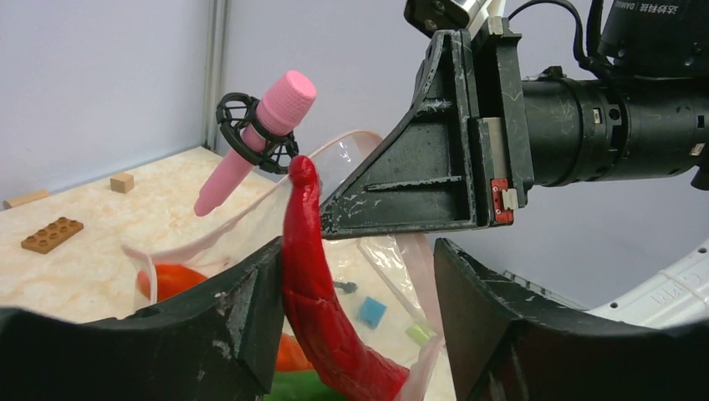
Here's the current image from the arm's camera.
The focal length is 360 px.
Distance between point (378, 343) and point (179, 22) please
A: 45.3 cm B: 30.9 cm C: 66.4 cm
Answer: C: 66.4 cm
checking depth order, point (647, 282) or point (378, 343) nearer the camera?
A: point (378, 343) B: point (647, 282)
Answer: B: point (647, 282)
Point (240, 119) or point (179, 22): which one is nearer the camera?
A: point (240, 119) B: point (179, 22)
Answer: A: point (240, 119)
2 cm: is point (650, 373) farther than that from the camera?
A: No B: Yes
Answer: B: Yes
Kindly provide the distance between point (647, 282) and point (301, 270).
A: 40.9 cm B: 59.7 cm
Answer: A: 40.9 cm
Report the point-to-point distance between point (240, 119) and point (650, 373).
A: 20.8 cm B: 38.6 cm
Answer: B: 38.6 cm
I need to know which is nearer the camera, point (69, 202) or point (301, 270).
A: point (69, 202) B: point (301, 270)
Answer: B: point (301, 270)
